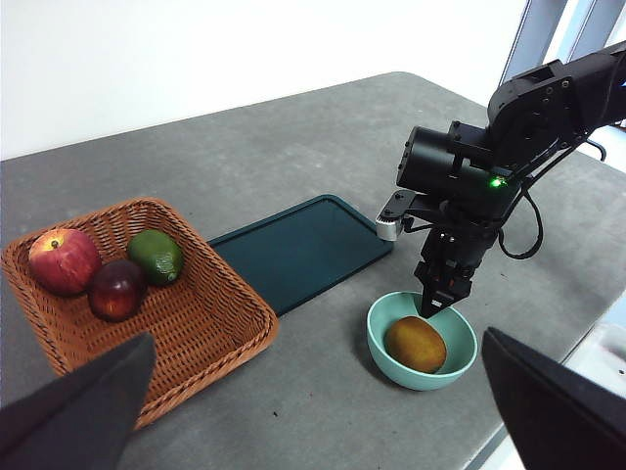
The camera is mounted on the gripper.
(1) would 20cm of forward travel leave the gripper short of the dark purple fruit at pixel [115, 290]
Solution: yep
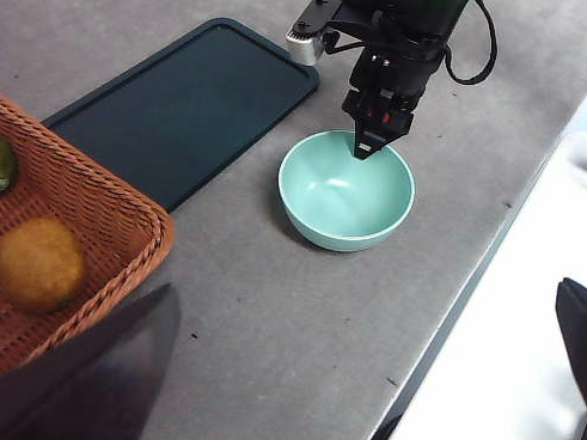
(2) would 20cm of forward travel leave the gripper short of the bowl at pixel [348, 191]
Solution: yep
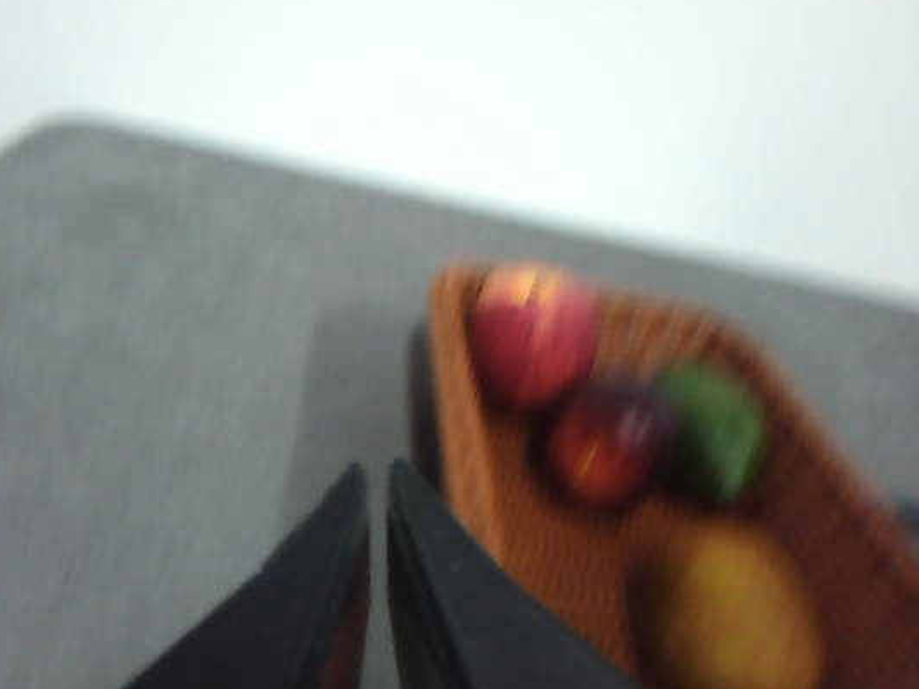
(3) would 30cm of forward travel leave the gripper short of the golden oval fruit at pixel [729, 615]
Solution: nope
